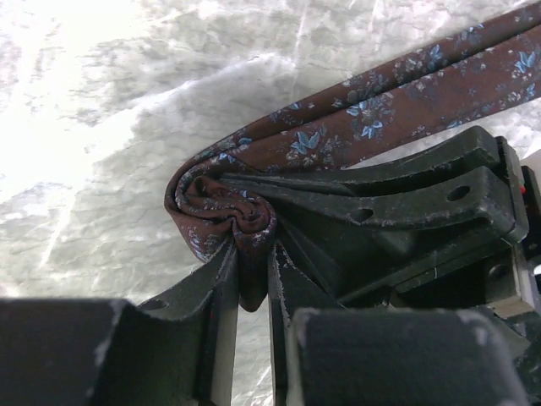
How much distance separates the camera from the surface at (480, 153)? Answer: 11.7 cm
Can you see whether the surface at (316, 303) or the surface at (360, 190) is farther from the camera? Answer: the surface at (360, 190)
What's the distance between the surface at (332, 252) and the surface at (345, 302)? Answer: 2.2 cm
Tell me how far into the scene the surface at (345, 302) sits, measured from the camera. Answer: 13.9 cm
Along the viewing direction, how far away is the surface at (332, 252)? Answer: 14.5 cm
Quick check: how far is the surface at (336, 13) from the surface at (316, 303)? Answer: 15.0 cm
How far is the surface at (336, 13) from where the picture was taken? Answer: 16.6 cm
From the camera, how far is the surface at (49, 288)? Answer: 17.2 cm
